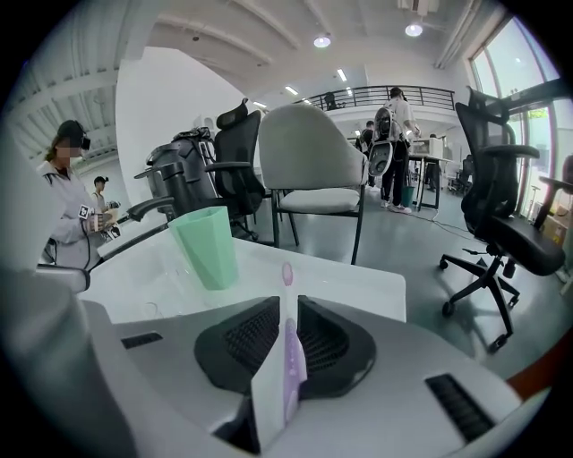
1. How do the spot at (329, 139) and the spot at (351, 136) compare, which is closer to the camera?
Looks like the spot at (329, 139).
2. Which one is more distant from the lens: the spot at (173, 288) or the spot at (247, 123)?
The spot at (247, 123) is further away.
3. I want to know how far the spot at (351, 136) is from the spot at (329, 139).
About 539.3 centimeters apart.
4. Next: the spot at (407, 245) or the spot at (197, 115), which is closer to the camera?
the spot at (407, 245)
5. Tell me how far into the scene the spot at (266, 279) sits, measured from the camera.
It's about 15.9 centimeters away.
6. How distant is the spot at (173, 288) from the spot at (407, 245)?
Close to 138.5 centimeters.
